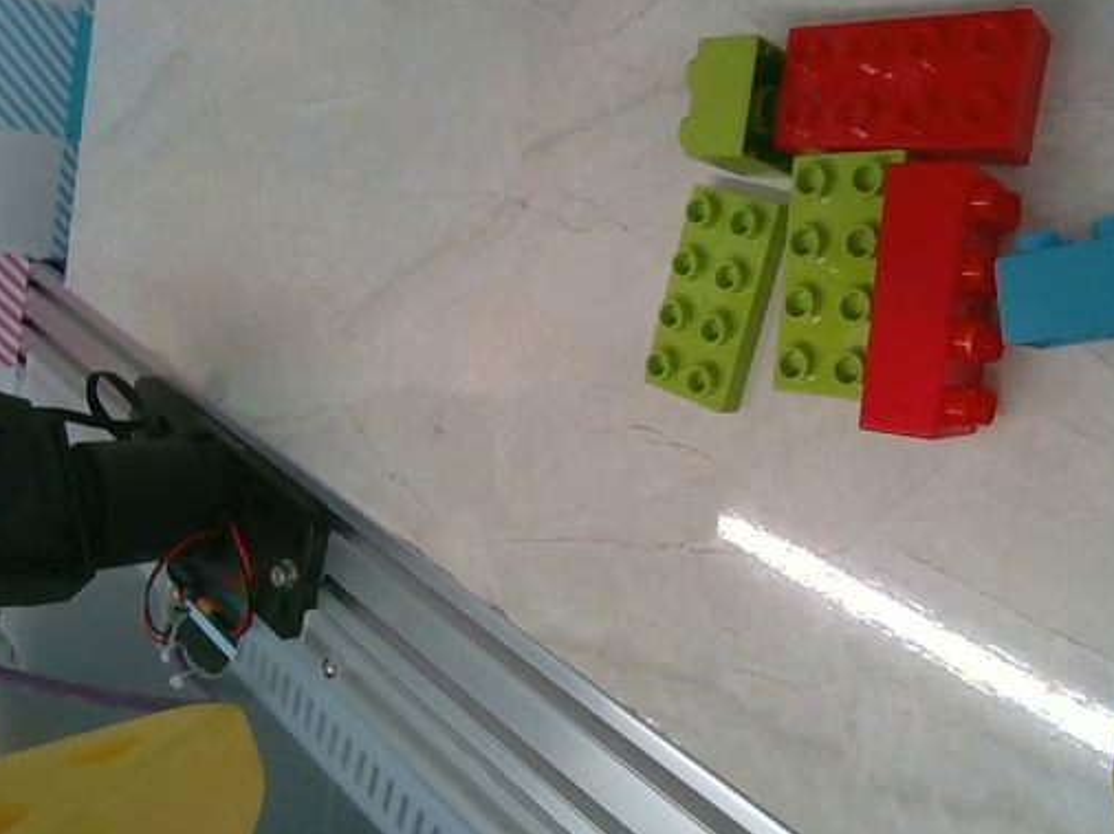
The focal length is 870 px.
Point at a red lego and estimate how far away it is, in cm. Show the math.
Location: (936, 86)
Edge pixels: (785, 75), (1040, 87)
Span in pixels = √((1040 - 785)² + (87 - 75)²) = 255 px
Real span ≈ 6.4 cm
Depth = focal length · real span / span in pixels = 870 · 6.4 / 255 = 21.8 cm
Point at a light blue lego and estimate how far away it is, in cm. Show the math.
Location: (1099, 289)
Edge pixels: (1080, 242), (1096, 342)
Span in pixels = √((1096 - 1080)² + (342 - 242)²) = 101 px
Real span ≈ 2.1 cm
Depth = focal length · real span / span in pixels = 870 · 2.1 / 101 = 18.1 cm
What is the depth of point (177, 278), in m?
0.49
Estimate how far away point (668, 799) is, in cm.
28.7
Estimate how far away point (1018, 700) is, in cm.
21.9
